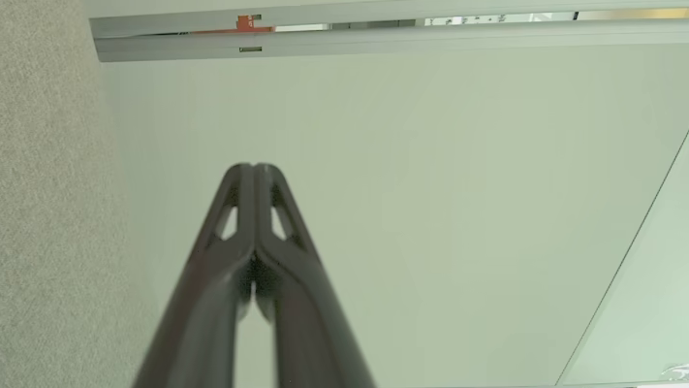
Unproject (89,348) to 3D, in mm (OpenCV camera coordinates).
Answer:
(-176, 110, 311)

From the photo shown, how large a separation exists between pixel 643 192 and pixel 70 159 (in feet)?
3.226

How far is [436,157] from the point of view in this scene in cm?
86.9

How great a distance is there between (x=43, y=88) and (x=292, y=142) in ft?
1.883

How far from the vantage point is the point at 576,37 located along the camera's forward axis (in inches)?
29.94

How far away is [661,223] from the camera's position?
1.021 m

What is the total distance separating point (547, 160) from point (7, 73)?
2.819 feet

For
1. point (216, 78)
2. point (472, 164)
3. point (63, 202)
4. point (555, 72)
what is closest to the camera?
point (63, 202)

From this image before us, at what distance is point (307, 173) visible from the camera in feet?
2.796

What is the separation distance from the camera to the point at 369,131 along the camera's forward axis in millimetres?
818

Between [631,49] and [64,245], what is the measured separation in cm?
82.9

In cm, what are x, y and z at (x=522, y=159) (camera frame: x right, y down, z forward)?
(29.8, -6.2, 89.2)

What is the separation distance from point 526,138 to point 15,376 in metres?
0.819

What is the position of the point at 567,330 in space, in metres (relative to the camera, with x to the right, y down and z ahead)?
(0.481, 0.297, 1.194)

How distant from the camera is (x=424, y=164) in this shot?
87.3 centimetres

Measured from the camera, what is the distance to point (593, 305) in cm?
114.7

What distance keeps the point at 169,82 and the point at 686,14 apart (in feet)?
2.521

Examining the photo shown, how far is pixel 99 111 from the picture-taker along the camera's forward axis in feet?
1.085

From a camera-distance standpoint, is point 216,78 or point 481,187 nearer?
point 216,78

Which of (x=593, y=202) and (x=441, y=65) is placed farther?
(x=593, y=202)

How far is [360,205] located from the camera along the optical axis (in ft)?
2.992

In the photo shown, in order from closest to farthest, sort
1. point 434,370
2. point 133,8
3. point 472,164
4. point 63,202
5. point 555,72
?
point 63,202, point 133,8, point 555,72, point 472,164, point 434,370

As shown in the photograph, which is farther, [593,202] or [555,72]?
[593,202]
